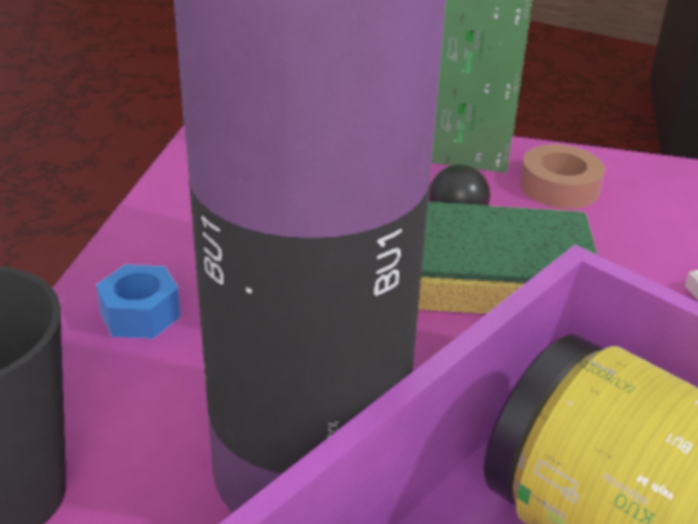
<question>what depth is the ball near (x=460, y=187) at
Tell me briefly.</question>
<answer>Roughly 56.0cm from the viewpoint.</answer>
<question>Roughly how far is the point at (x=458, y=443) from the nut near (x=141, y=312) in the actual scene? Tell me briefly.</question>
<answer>Around 18.1cm, point to point.</answer>
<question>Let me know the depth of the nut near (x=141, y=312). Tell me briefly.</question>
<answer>I'd say 47.9cm.</answer>
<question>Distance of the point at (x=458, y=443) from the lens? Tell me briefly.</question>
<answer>That's 40.8cm.</answer>
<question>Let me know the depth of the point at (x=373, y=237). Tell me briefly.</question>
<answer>About 30.5cm from the camera.</answer>
